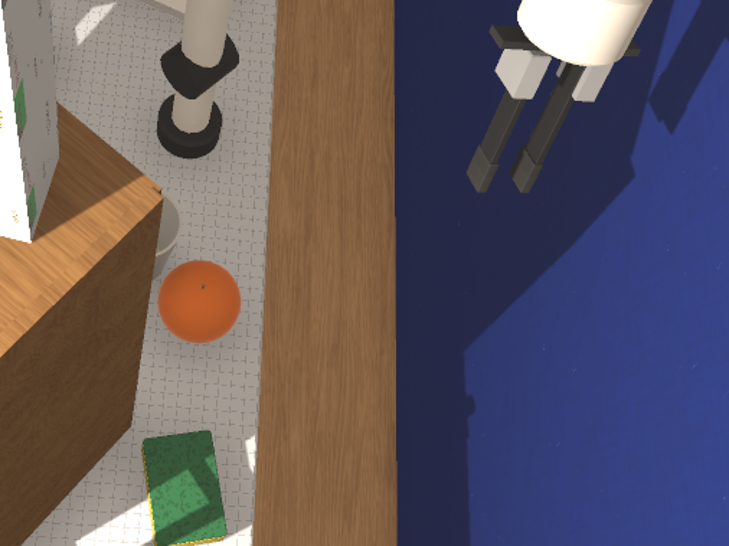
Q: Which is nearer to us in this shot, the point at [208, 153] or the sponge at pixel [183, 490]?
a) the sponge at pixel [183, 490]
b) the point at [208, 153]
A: a)
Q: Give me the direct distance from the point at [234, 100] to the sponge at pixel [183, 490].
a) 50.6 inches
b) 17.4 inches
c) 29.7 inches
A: b)
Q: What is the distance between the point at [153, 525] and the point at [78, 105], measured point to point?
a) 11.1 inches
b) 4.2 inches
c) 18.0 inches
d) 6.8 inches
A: c)
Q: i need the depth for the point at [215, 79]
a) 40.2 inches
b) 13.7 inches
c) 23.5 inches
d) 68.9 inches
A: a)
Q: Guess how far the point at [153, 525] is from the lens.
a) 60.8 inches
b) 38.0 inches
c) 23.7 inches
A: b)
